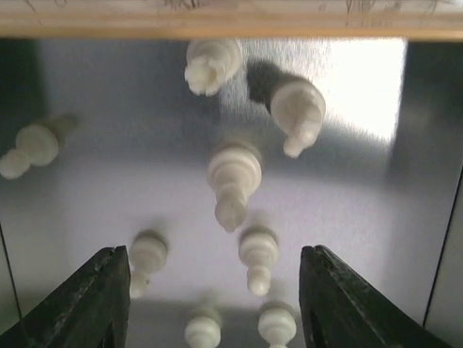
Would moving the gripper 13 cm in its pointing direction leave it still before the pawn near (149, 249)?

no

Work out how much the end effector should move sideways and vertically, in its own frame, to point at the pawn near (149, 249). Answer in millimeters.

left 25 mm, then down 46 mm

